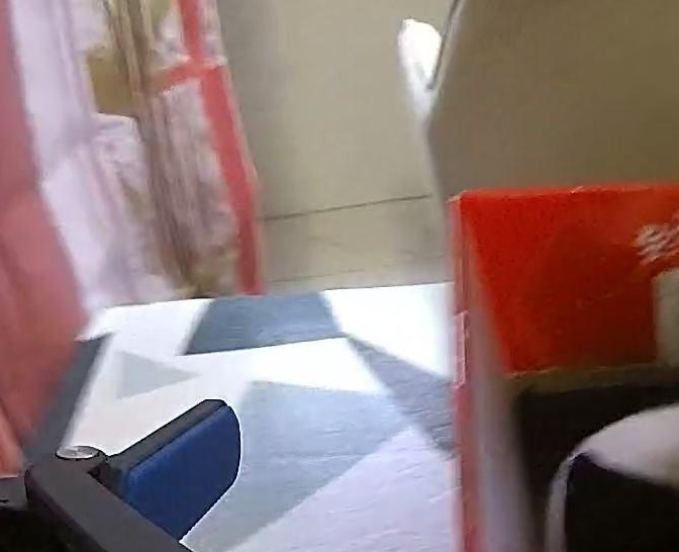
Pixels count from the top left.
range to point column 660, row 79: 40.7 centimeters
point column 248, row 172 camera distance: 87.7 centimeters
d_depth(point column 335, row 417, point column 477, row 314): 10.4 centimeters
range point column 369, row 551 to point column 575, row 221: 19.2 centimeters
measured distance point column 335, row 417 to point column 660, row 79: 27.7 centimeters
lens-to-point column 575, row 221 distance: 36.2 centimeters
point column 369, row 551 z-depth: 35.0 centimeters
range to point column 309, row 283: 159.5 centimeters
